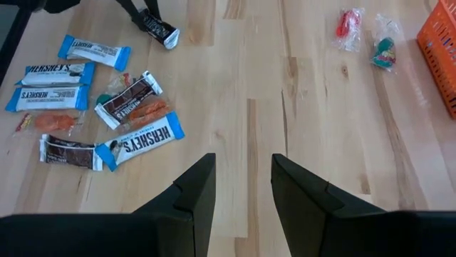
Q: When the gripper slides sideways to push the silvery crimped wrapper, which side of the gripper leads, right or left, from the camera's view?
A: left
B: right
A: A: left
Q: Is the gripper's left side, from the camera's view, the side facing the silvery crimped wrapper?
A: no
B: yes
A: B: yes
